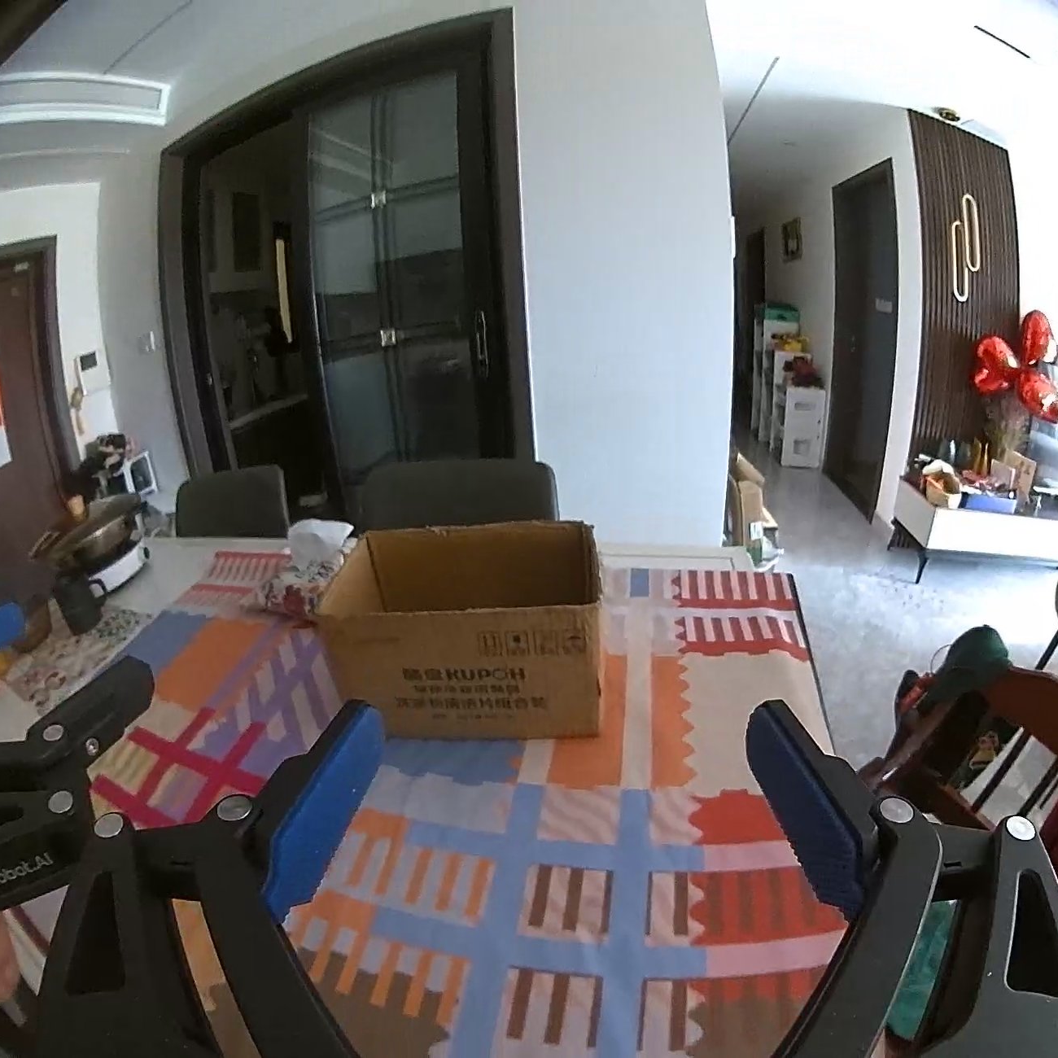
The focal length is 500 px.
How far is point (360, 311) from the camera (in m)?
1.472
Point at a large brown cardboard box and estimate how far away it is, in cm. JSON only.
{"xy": [469, 633], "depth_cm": 37.2}
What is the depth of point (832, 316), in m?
2.807
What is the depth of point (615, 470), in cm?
152.4
